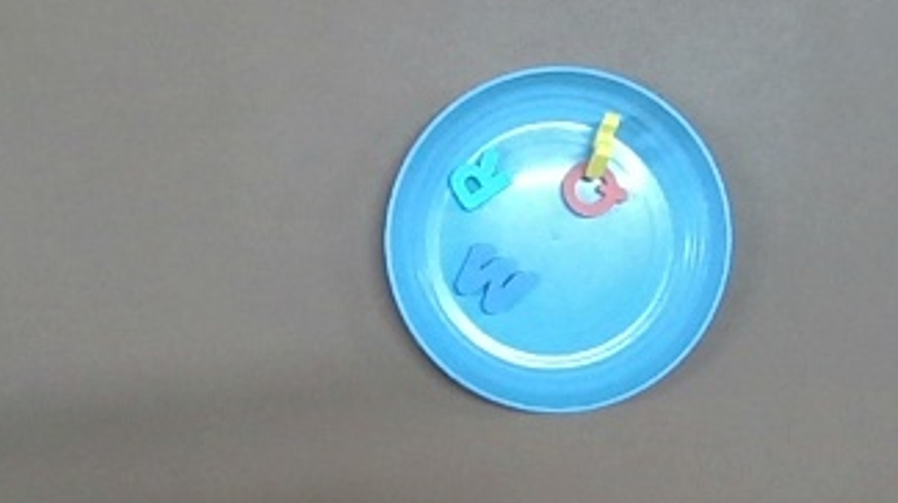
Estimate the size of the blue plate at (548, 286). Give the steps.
Real size ≈ 19.8 cm
Opposite edges: (435, 361), (680, 117)
Apparent size = √((680 − 435)² + (361 − 117)²) = 346 px
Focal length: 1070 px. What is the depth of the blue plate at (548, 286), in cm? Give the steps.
Distance from the camera = focal length × real size ÷ apparent size = 1070 × 19.8 ÷ 346 = 61.2 cm
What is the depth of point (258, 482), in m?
0.648
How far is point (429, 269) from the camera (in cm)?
62.5
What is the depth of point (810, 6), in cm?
62.1
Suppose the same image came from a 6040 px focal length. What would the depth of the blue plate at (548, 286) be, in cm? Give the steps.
Distance from the camera = focal length × real size ÷ apparent size = 6040 × 19.8 ÷ 346 = 345.6 cm
